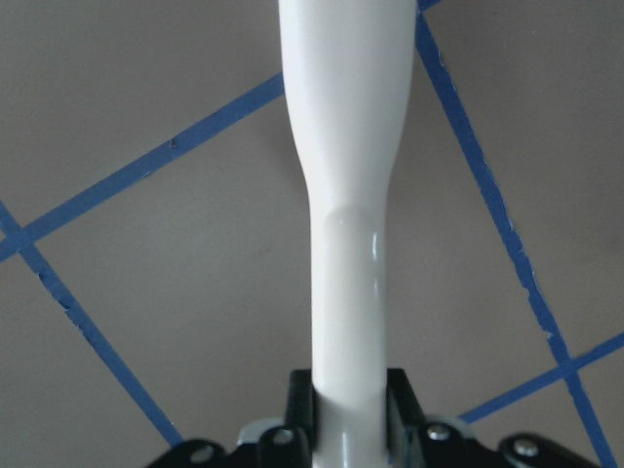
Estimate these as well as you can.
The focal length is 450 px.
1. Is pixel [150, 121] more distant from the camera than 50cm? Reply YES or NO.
NO.
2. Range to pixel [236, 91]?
23.0cm.
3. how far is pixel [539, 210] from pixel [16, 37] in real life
28.5cm.
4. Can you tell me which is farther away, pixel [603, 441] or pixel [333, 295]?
Pixel [603, 441].
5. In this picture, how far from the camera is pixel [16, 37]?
21.2cm.
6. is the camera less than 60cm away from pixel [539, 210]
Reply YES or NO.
YES.
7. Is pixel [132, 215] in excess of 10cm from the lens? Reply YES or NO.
YES.
